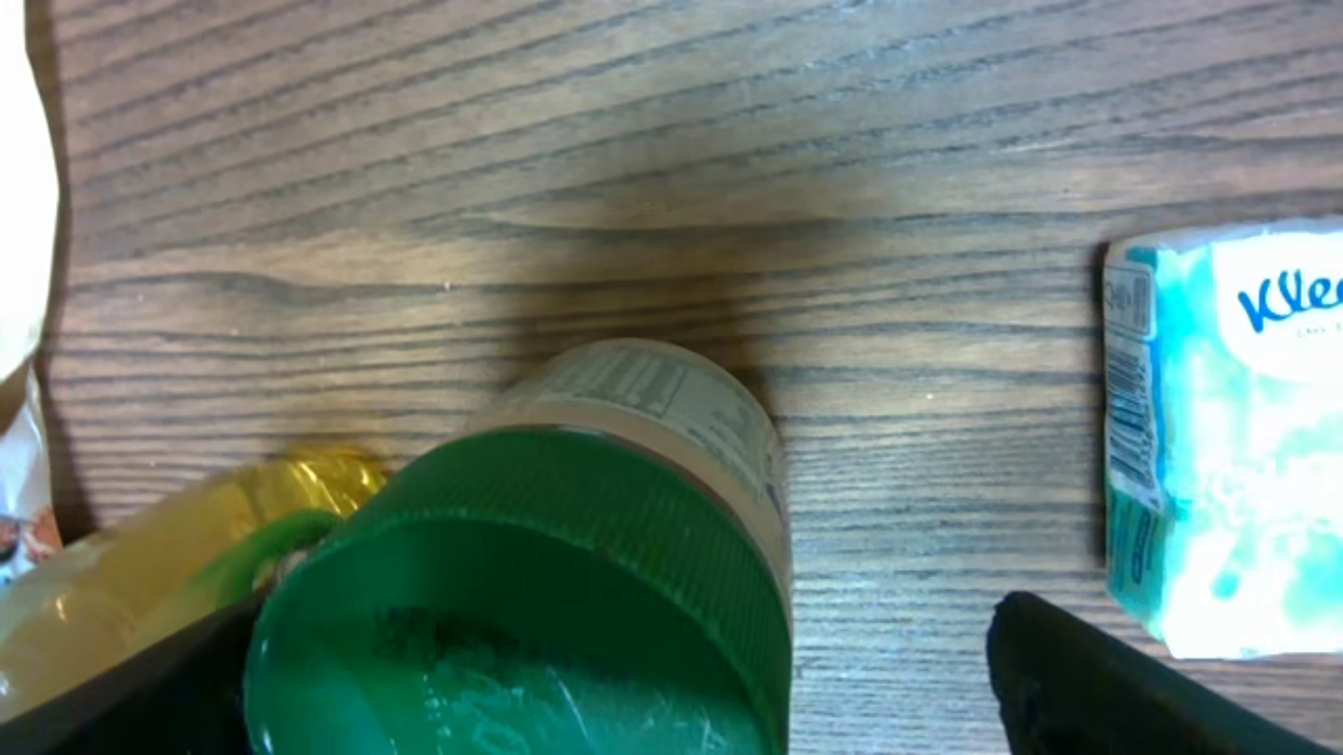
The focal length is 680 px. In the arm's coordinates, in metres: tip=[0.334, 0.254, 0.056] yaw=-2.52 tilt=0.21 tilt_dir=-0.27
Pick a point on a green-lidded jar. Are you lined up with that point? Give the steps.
Green-lidded jar: pixel (534, 609)
Where the gripper would land: (664, 624)
Error right in the image ≈ -0.011 m
Error up in the image ≈ 0.016 m
Image right, in the arm's axes = (cos(yaw), sin(yaw)) = (cos(-2.52), sin(-2.52)) = (-0.813, -0.582)
Image up, in the arm's axes = (-sin(yaw), cos(yaw)) = (0.582, -0.813)
Move = error right × image right + error up × image up = -0.011 × (-0.813, -0.582) + 0.016 × (0.582, -0.813) = (0.018, -0.007) m
Target = tip + move = (0.334, 0.254) + (0.018, -0.007) = (0.352, 0.247) m
Length of the move = √(0.018² + (-0.007)²) = 0.019 m
Lined up (within 0.02 m)? 0.019 < 0.02, so yes
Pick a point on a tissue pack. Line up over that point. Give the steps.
Tissue pack: pixel (1224, 294)
Where the gripper would land: (664, 624)
Error right in the image ≈ 0.084 m
Error up in the image ≈ 0.043 m
Image right, in the arm's axes = (cos(yaw), sin(yaw)) = (cos(-2.52), sin(-2.52)) = (-0.813, -0.582)
Image up, in the arm's axes = (-sin(yaw), cos(yaw)) = (0.582, -0.813)
Move = error right × image right + error up × image up = 0.084 × (-0.813, -0.582) + 0.043 × (0.582, -0.813) = (-0.043, -0.084) m
Target = tip + move = (0.334, 0.254) + (-0.043, -0.084) = (0.291, 0.170) m
Length of the move = √((-0.043)² + (-0.084)²) = 0.094 m
Lined up before moving (within 0.02 m)? 0.094 ≥ 0.02, so no
